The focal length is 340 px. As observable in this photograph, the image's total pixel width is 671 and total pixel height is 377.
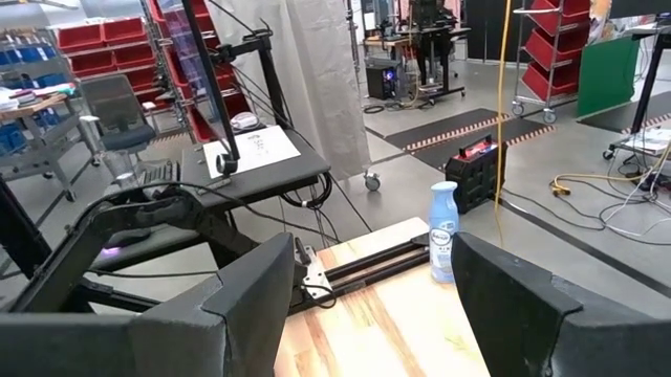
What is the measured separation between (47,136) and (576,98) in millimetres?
5878

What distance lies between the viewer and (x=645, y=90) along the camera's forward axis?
2.659 meters

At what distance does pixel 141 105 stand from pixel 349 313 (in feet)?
13.319

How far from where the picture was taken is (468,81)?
213.58 inches

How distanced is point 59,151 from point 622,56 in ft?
19.674

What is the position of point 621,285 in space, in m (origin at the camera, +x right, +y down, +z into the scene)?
(1.440, 0.482, 1.725)

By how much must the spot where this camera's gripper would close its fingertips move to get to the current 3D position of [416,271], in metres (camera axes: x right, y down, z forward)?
(0.171, 0.172, 0.695)

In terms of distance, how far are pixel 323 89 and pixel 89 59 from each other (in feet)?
15.402

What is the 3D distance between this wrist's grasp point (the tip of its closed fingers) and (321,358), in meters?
0.611

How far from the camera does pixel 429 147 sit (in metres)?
3.518

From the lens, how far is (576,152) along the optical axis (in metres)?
3.015

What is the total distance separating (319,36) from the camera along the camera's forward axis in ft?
7.125

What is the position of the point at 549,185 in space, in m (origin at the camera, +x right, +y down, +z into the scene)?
(1.629, -0.043, 2.621)

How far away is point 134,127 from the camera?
3766 millimetres

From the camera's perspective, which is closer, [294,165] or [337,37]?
[294,165]

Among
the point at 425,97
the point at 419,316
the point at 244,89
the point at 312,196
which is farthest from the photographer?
the point at 425,97

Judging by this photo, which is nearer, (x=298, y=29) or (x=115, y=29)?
(x=298, y=29)

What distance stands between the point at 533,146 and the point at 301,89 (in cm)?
234.2

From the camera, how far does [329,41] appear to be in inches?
87.19

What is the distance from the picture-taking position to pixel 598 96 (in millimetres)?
3513

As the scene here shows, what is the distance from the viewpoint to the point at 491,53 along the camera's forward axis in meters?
5.518

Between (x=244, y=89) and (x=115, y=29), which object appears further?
(x=115, y=29)

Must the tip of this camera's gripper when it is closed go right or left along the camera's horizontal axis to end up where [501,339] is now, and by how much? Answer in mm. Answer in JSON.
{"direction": "right", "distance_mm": 27}

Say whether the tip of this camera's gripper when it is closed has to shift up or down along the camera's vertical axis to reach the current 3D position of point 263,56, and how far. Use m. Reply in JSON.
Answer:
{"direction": "up", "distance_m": 0.543}

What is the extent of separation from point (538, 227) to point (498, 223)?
0.258 metres

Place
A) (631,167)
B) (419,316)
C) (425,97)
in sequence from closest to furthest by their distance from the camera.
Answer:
(419,316) → (631,167) → (425,97)

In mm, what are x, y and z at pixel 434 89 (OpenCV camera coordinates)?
(1372, -1479, 4922)
